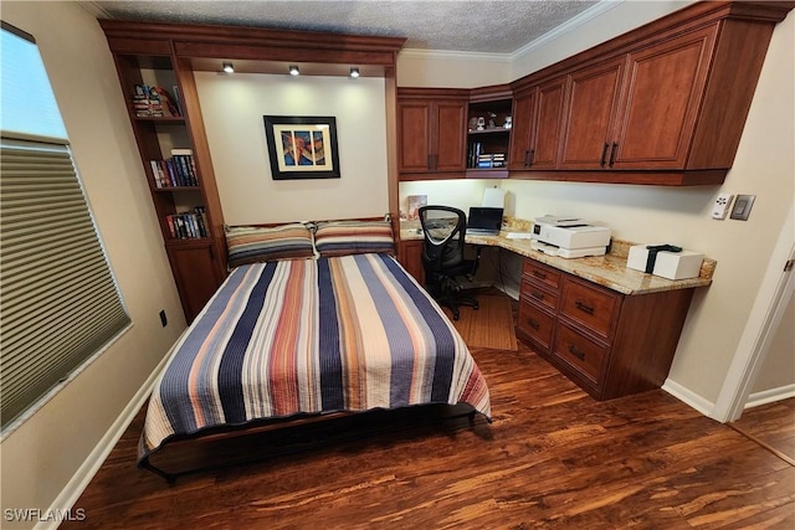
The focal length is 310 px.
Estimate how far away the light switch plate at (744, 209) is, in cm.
162.8
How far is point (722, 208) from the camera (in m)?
1.708
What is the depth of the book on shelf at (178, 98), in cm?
253.9
